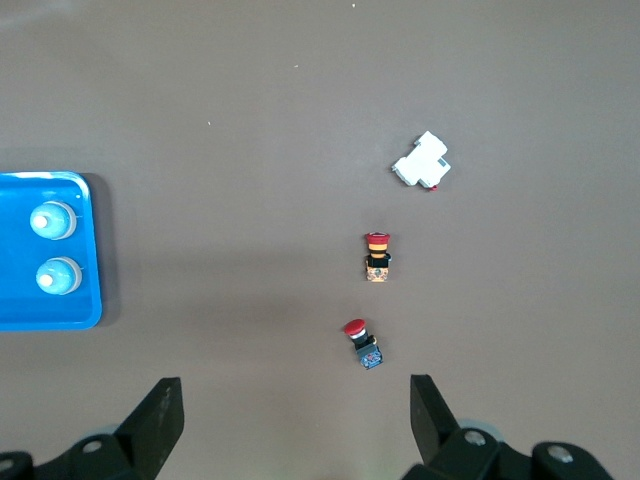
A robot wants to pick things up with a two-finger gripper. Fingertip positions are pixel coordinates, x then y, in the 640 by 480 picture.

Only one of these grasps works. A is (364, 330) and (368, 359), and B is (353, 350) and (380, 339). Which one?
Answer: B

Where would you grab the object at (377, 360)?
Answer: [[350, 349], [379, 334]]

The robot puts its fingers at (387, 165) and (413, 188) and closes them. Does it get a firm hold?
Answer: Yes

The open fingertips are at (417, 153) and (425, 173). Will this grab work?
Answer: No

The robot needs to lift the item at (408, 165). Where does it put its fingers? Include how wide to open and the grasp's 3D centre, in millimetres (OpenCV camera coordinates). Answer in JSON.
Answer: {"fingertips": [[413, 136], [429, 190]], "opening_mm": 90, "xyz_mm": [158, -124, 616]}

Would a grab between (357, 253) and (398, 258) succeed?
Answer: Yes

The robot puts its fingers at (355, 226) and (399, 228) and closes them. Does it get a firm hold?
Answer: No

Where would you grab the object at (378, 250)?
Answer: [[361, 256], [393, 256]]

